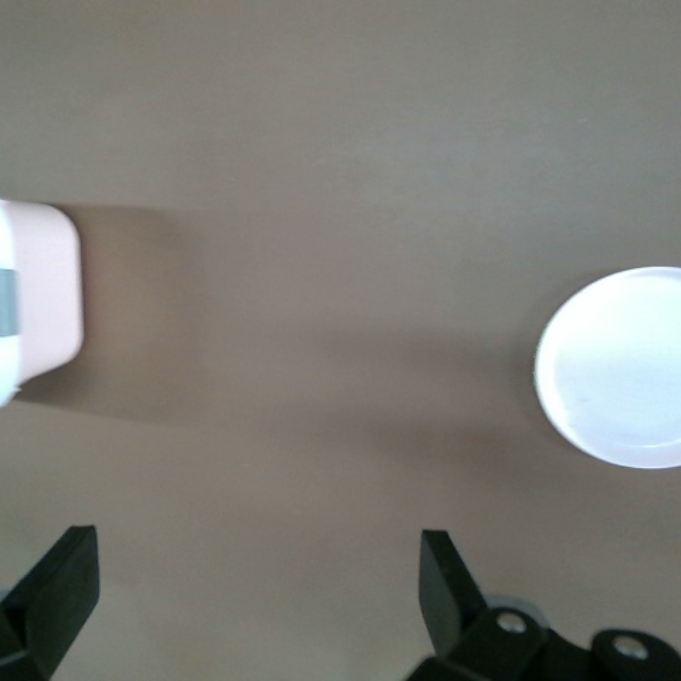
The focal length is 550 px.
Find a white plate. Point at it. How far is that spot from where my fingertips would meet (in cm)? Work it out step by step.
Where the fingertips would meet: pixel (263, 542), depth ≈ 16.4 cm
White plate: pixel (644, 355), depth ≈ 49.8 cm
Forward = object depth - fingertip depth = 49.8 - 16.4 = 33.4 cm
Right of the fingertips ≈ 32.6 cm
Down from the fingertips ≈ -4.8 cm
Total distance = sqrt(forward^2 + right^2 + down^2) = sqrt(33.4^2 + 32.6^2 + (-4.8)^2) = 46.9 cm
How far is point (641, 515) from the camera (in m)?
0.526
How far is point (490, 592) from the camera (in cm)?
58.4
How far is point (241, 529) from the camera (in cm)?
66.2
